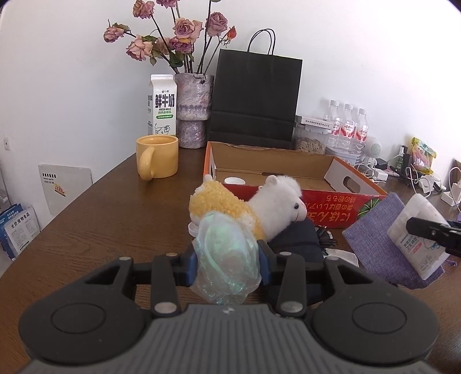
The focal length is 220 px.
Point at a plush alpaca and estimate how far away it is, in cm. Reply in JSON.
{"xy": [276, 205], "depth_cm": 23.7}
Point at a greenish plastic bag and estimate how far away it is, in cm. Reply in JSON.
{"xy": [224, 244], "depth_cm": 12.8}
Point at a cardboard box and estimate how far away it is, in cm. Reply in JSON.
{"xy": [338, 194], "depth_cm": 30.0}
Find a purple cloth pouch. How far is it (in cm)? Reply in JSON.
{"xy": [383, 260], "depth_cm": 20.0}
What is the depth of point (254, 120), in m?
0.624
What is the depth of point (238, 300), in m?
0.125
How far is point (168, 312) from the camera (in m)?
0.056
